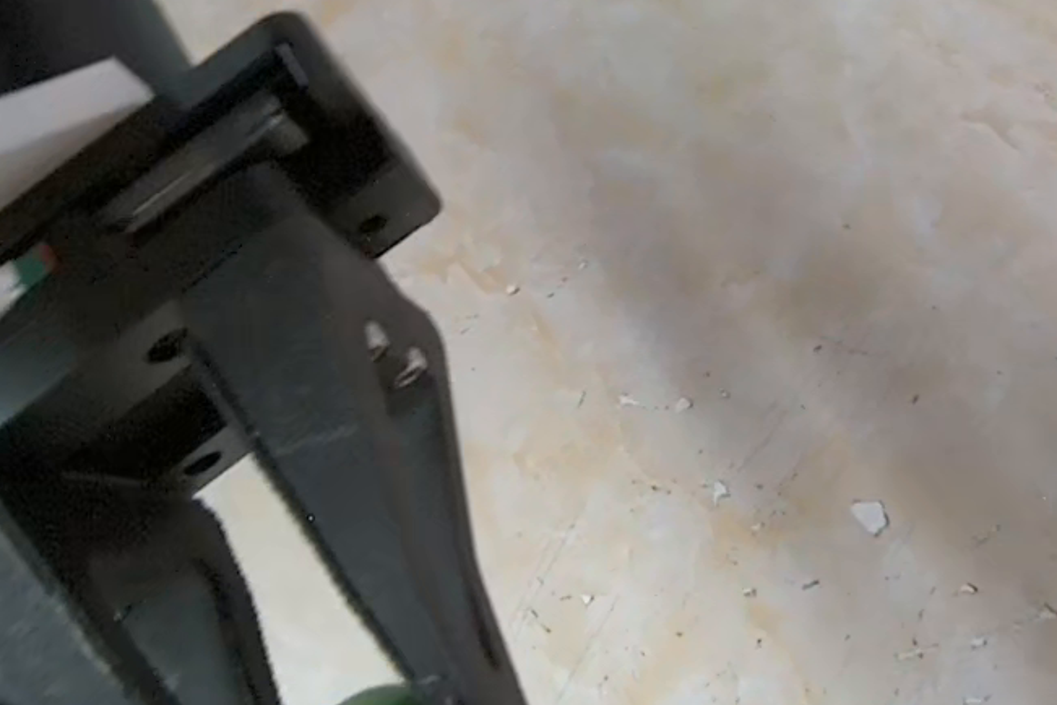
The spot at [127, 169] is 28.5 cm above the work surface.
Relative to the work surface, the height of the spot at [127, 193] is 28.3 cm.
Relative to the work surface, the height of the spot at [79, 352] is 28.1 cm.
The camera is 39.9 cm above the work surface.
